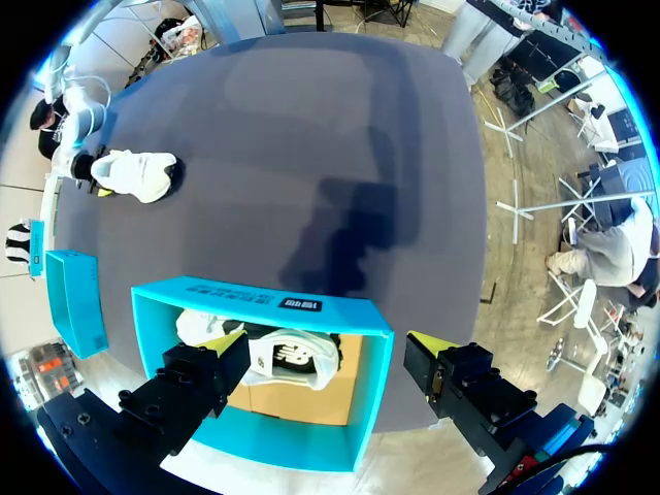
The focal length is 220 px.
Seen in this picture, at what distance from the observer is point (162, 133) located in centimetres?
35.9

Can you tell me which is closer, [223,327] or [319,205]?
[223,327]

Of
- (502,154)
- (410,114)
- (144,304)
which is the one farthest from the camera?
(502,154)

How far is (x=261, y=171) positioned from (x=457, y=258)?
392 mm

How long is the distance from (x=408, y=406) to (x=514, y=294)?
1403 millimetres

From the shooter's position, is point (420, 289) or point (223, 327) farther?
point (420, 289)

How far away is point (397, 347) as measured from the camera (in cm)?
36.2

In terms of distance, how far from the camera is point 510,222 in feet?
3.668

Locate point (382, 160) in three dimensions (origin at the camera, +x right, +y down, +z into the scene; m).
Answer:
(0.095, -0.163, 0.354)

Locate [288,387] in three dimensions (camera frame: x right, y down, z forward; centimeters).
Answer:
(-7.8, 26.2, 36.2)

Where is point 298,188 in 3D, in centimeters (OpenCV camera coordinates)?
(-5.1, -11.0, 35.8)

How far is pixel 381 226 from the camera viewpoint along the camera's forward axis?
0.358 meters

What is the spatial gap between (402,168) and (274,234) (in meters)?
0.253

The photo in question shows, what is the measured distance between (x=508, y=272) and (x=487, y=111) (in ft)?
4.080

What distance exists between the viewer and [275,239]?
36.1 centimetres

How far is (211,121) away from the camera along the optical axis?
35.6 centimetres

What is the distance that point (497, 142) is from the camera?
3.606 feet

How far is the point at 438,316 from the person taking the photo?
36.0 centimetres

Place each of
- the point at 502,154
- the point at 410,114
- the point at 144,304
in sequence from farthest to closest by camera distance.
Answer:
the point at 502,154 > the point at 410,114 > the point at 144,304

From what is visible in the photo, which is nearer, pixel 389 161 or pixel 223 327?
pixel 223 327

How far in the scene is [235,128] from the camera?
356 millimetres

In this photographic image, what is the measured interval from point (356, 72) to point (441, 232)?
37.9 centimetres
